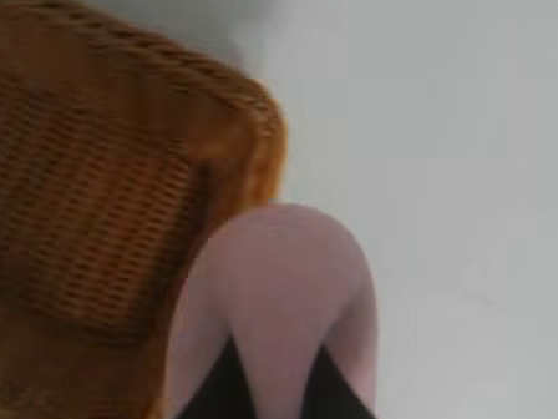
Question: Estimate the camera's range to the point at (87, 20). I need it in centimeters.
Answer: Depth: 29.7 centimeters.

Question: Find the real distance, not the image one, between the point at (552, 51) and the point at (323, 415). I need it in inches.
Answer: Just about 13.5 inches.

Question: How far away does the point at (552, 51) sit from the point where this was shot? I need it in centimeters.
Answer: Looks like 37.1 centimeters.

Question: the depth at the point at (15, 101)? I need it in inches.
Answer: 14.5 inches.

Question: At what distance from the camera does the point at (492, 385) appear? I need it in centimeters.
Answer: 35.1 centimeters, roughly.

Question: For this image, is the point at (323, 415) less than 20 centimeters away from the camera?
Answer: yes

